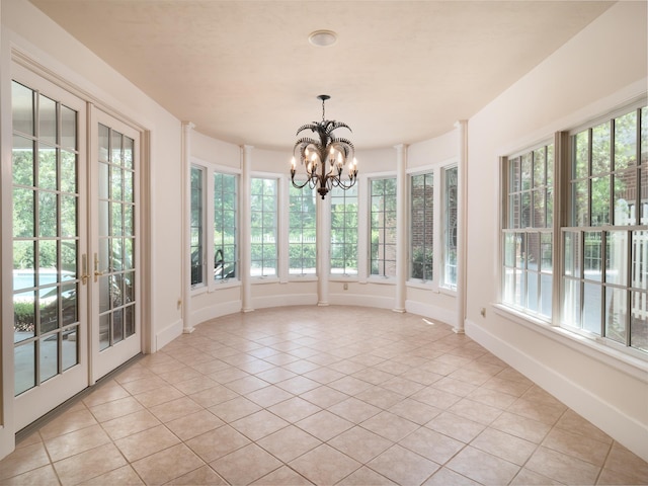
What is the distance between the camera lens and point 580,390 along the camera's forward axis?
9.37 ft

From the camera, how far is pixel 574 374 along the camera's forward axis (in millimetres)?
2941

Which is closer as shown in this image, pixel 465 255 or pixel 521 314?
pixel 521 314

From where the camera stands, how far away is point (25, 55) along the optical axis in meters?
2.50

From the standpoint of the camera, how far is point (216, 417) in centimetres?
281

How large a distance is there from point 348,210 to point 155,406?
4.91 meters

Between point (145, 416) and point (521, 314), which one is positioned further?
point (521, 314)

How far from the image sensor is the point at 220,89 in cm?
403

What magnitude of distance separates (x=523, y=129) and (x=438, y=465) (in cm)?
300

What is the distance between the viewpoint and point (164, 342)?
4594 mm

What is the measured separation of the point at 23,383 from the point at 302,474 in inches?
76.5

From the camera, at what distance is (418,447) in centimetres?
242

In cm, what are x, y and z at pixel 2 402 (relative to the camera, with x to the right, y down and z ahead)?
(-187, 93, 231)

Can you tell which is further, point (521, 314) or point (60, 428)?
point (521, 314)

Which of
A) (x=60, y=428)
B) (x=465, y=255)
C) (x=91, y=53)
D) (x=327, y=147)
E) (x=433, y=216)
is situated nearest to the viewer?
(x=60, y=428)

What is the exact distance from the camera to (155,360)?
13.3 feet

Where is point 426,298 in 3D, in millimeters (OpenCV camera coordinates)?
(1615, 867, 6227)

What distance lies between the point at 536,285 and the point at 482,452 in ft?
5.90

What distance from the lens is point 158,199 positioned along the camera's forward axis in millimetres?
4492

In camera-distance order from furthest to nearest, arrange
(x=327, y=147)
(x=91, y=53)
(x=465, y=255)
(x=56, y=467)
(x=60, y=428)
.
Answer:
(x=465, y=255) → (x=327, y=147) → (x=91, y=53) → (x=60, y=428) → (x=56, y=467)

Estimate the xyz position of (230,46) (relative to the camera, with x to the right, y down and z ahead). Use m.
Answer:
(-0.73, -1.54, 3.11)

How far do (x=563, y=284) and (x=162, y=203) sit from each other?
13.6 ft

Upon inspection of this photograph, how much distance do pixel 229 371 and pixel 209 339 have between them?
1215mm
